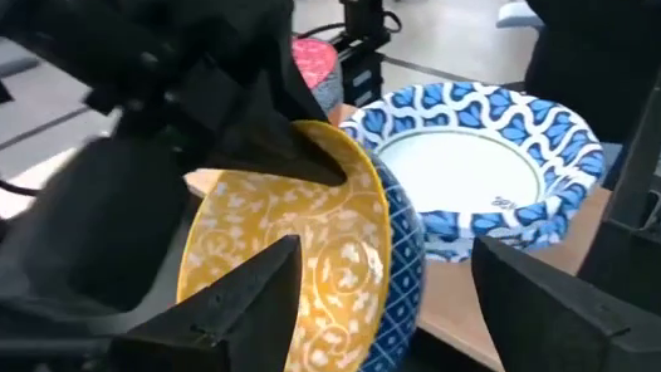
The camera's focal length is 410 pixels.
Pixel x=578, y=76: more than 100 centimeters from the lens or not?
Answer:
Nope.
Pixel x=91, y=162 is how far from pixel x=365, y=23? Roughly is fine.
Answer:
64 centimeters.
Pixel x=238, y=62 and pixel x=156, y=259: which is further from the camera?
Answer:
Pixel x=238, y=62.
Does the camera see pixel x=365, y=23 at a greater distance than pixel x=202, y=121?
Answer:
Yep.
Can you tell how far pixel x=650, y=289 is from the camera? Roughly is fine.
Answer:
31 centimeters.
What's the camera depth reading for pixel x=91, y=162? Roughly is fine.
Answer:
10 centimeters.
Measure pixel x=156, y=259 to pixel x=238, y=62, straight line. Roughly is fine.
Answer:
8 centimeters.
